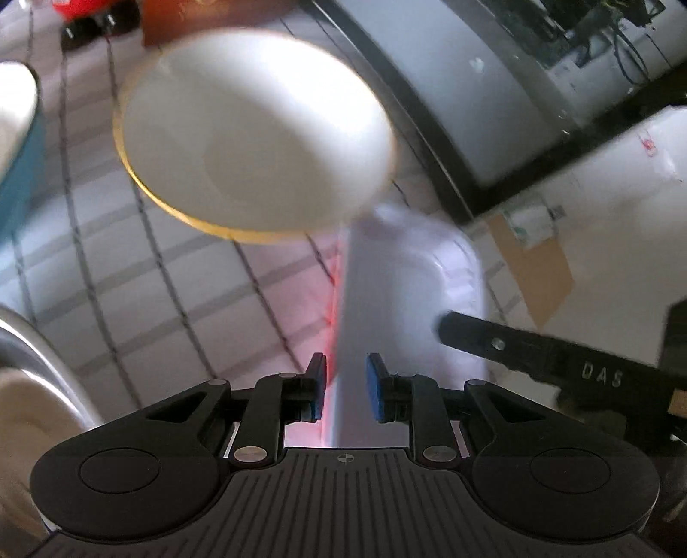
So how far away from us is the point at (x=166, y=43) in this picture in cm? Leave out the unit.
18.7
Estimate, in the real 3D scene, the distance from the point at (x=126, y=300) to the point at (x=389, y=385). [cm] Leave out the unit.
15.1
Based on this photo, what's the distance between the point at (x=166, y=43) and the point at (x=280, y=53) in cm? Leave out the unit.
13.4
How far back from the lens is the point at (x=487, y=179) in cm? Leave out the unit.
20.7
